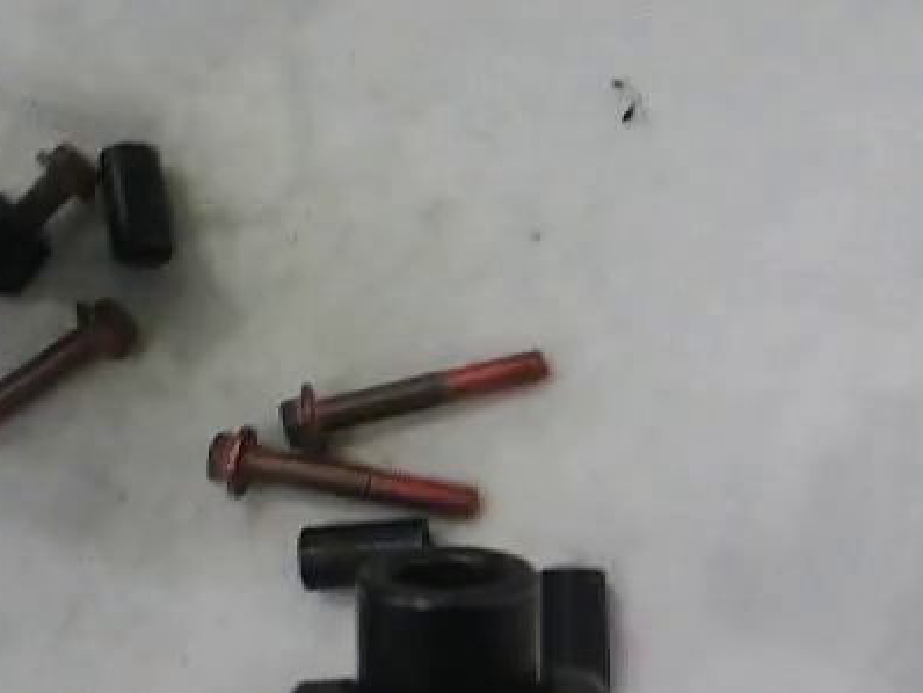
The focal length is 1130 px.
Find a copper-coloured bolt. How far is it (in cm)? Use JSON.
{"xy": [307, 418], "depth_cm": 30.6}
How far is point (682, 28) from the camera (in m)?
0.328
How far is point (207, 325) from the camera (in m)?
0.328
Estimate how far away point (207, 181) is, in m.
0.339
